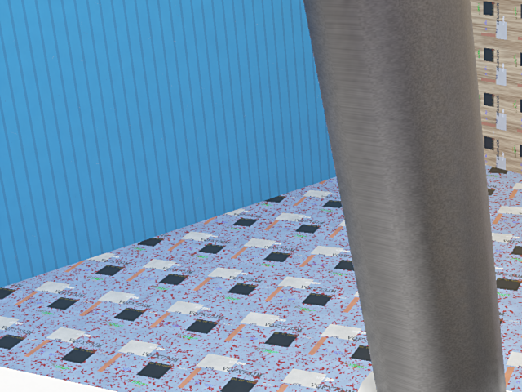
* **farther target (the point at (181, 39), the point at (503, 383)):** point at (181, 39)
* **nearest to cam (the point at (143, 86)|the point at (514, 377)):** point at (514, 377)
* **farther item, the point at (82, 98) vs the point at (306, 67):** point at (306, 67)
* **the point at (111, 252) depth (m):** 3.4
